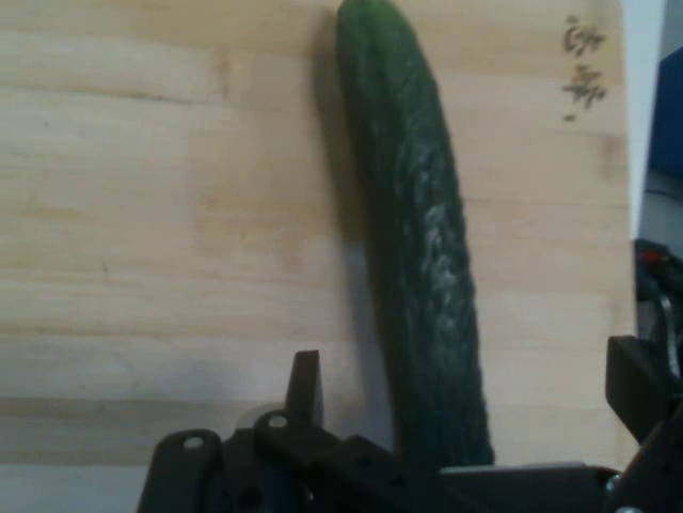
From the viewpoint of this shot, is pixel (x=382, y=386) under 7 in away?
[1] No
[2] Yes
1
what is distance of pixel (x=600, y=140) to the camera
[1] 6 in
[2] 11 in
2
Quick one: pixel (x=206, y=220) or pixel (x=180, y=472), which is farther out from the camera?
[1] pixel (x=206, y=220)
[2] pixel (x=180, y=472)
1
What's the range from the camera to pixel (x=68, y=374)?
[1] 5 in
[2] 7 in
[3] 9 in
3
